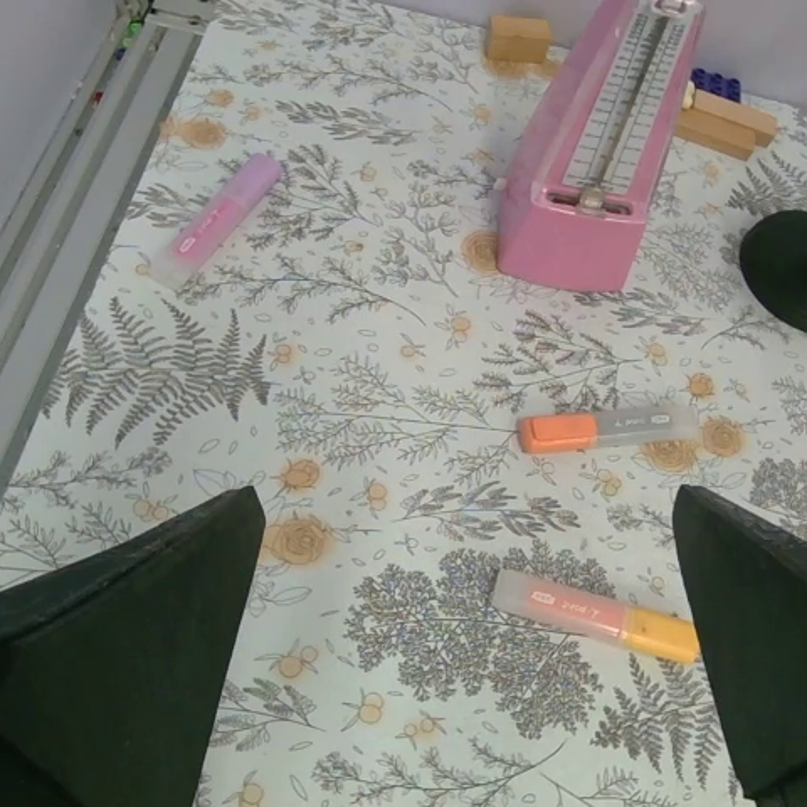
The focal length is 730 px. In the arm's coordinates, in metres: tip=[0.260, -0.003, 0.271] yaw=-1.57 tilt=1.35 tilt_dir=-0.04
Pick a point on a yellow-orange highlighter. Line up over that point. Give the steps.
Yellow-orange highlighter: pixel (594, 609)
Going straight down, the gripper lands at: (374, 672)
Error right in the image: about 0.117 m
Error up in the image: about 0.034 m
Image right, in the arm's axes = (cos(yaw), sin(yaw)) = (cos(-1.57), sin(-1.57)) = (0.001, -1.000)
Image up, in the arm's axes = (-sin(yaw), cos(yaw)) = (1.000, 0.001)
Move = error right * image right + error up * image up = 0.117 * (0.001, -1.000) + 0.034 * (1.000, 0.001) = (0.034, -0.117) m
Goal = tip + move = (0.260, -0.003) + (0.034, -0.117) = (0.294, -0.120) m
Length of the move = sqrt(0.034^2 + (-0.117)^2) = 0.122 m
Lined up to begin with (within 0.02 m)? 0.122 >= 0.02, so no
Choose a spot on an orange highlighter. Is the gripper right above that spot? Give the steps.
Orange highlighter: pixel (602, 427)
Going straight down, the gripper lands at: (374, 672)
Error right in the image: about 0.132 m
Error up in the image: about 0.148 m
Image right, in the arm's axes = (cos(yaw), sin(yaw)) = (cos(-1.57), sin(-1.57)) = (0.001, -1.000)
Image up, in the arm's axes = (-sin(yaw), cos(yaw)) = (1.000, 0.001)
Move = error right * image right + error up * image up = 0.132 * (0.001, -1.000) + 0.148 * (1.000, 0.001) = (0.148, -0.132) m
Goal = tip + move = (0.260, -0.003) + (0.148, -0.132) = (0.408, -0.135) m
Length of the move = sqrt(0.148^2 + (-0.132)^2) = 0.198 m
Lined up (within 0.02 m)? 0.198 >= 0.02, so no
